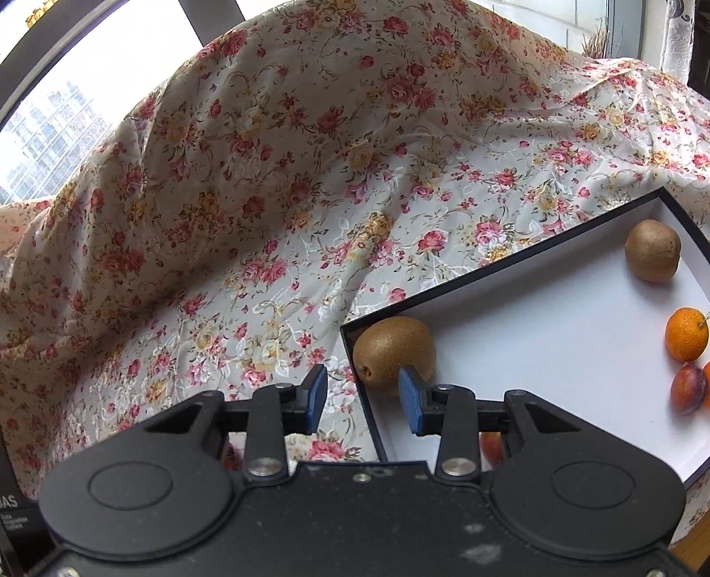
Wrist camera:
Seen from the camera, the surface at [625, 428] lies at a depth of 17 centimetres.
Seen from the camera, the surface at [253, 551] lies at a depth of 4 centimetres.
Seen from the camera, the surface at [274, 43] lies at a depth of 24 centimetres.
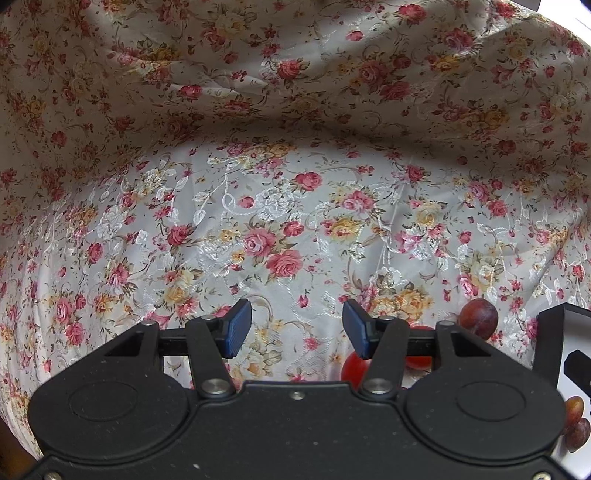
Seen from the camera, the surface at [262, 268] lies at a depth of 22 centimetres.
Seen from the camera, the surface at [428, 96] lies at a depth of 23 centimetres.
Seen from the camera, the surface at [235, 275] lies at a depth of 22 centimetres.
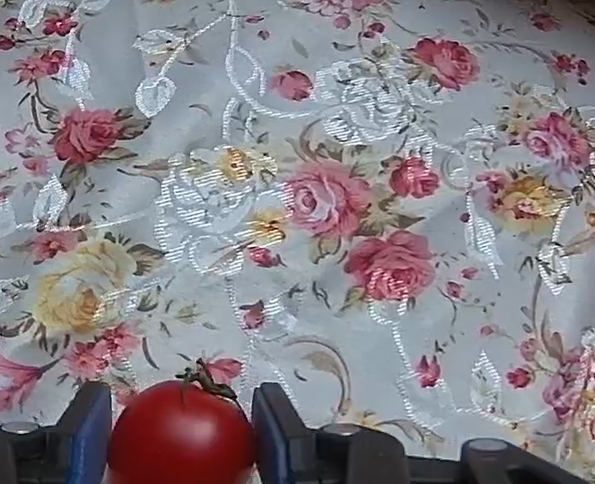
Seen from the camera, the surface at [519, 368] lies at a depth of 21 centimetres.
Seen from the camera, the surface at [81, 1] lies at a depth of 23 centimetres.
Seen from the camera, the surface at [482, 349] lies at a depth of 21 centimetres.
